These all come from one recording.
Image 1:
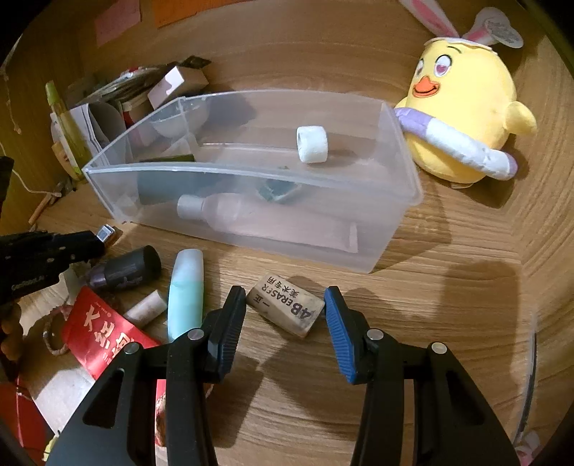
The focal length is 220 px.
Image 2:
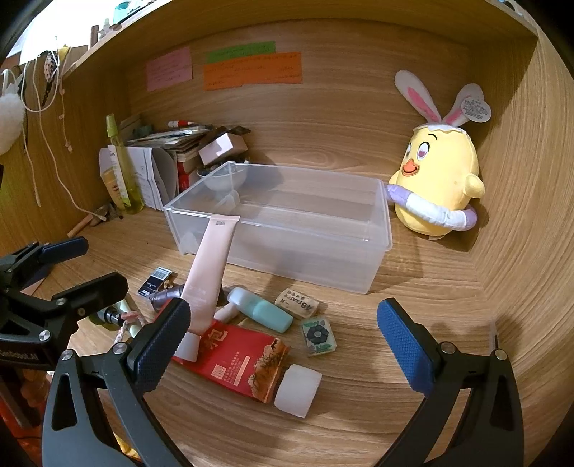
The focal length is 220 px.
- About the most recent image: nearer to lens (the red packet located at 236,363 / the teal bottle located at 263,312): The red packet
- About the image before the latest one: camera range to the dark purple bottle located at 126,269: 5.1 inches
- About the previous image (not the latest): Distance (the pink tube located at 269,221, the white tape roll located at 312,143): 4.4 inches
